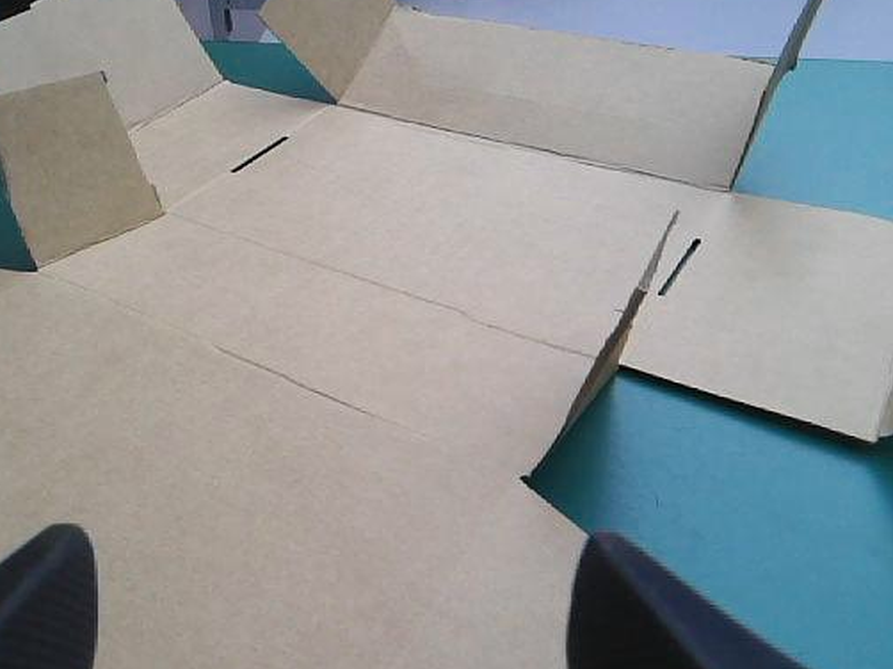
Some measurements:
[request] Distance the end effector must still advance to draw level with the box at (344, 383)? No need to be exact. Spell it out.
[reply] Two hundred sixty-six millimetres.
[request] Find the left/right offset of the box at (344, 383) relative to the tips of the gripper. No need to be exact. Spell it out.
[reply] Right eight millimetres.
